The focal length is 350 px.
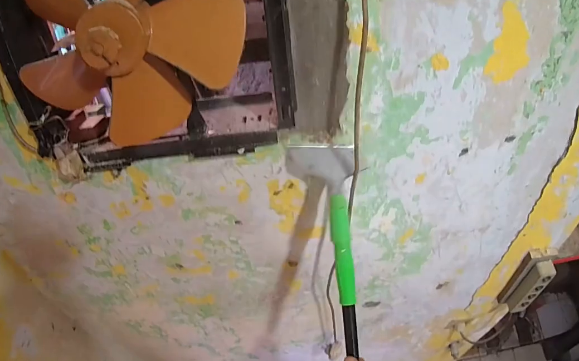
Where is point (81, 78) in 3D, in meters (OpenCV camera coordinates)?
(-0.269, -0.138, 0.376)

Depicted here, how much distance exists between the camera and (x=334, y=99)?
42.4 centimetres

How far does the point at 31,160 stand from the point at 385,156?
57.0 centimetres

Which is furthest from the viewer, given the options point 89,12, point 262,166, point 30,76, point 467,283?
point 467,283

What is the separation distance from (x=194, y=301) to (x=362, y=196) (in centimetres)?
49.4

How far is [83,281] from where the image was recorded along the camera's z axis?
701 mm

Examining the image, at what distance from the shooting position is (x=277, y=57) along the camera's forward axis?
0.370 m

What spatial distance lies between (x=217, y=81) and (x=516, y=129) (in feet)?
1.450

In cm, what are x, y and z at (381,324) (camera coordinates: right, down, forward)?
(26.4, 40.6, 89.5)

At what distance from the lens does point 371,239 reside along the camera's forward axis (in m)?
0.623

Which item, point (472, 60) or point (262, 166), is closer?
point (472, 60)

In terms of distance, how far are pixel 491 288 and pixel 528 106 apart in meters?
0.570

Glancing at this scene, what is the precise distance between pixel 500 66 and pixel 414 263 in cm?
45.3

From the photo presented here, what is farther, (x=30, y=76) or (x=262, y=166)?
(x=262, y=166)

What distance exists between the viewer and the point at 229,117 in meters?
0.478

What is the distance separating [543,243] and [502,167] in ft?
1.076

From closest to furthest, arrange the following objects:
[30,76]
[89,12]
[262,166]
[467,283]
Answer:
1. [89,12]
2. [30,76]
3. [262,166]
4. [467,283]

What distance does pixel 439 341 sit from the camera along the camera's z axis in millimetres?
1030

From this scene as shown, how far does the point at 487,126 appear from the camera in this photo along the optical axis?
44.9 centimetres

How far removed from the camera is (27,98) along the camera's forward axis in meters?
0.373

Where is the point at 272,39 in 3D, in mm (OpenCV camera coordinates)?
(-18, -157, 359)

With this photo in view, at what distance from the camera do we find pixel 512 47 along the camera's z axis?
35.9cm
